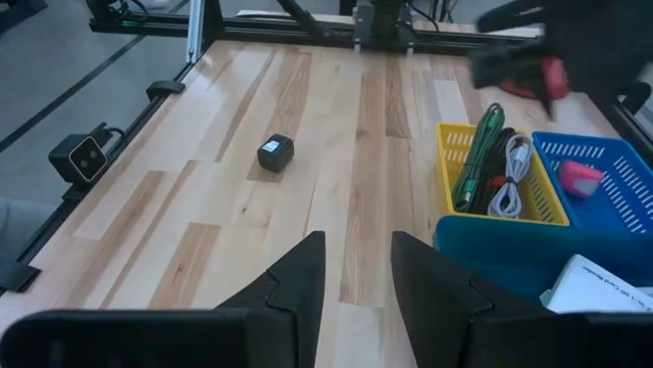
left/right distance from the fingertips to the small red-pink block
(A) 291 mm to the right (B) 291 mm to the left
(A) 291 mm to the right

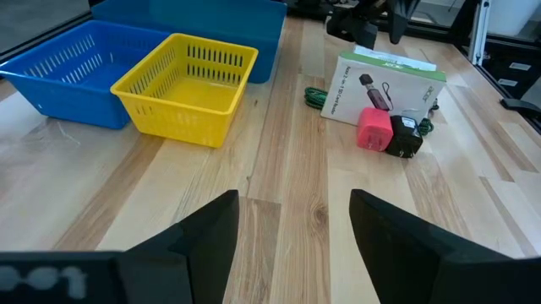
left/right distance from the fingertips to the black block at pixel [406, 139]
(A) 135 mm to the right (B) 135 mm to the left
(A) 135 mm to the right

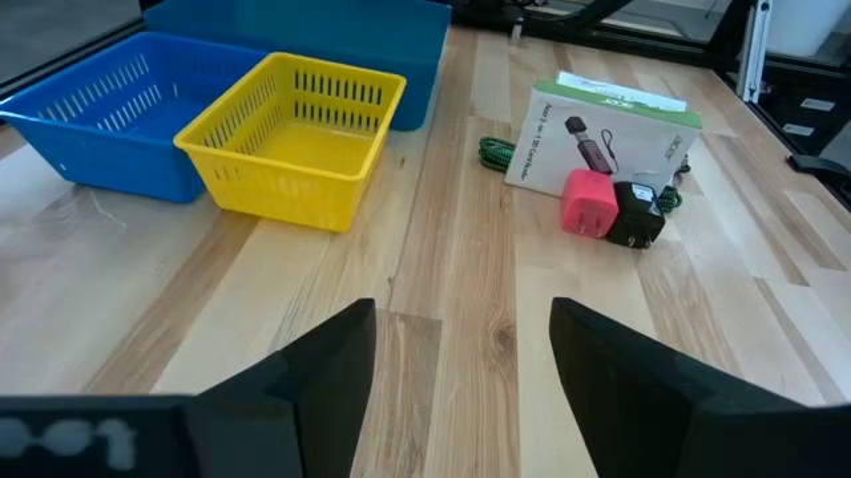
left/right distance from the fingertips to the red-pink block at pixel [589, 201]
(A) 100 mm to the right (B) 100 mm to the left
(A) 100 mm to the right

